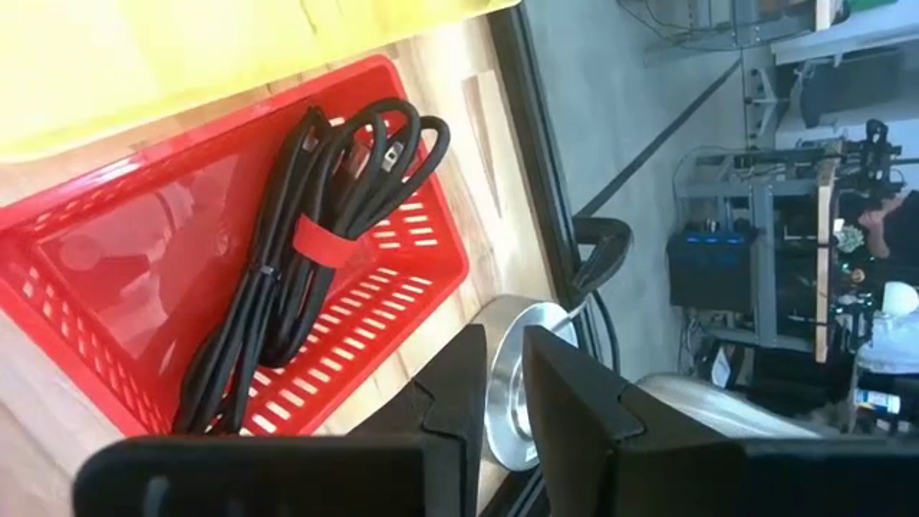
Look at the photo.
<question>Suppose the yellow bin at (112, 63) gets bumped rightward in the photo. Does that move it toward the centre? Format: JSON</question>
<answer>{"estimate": "yes"}</answer>
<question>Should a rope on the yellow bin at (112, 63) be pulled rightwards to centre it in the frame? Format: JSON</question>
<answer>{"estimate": "yes"}</answer>
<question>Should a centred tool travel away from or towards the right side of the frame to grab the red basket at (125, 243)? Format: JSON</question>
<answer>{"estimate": "away from"}</answer>
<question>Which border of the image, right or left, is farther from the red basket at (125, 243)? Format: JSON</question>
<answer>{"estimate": "right"}</answer>
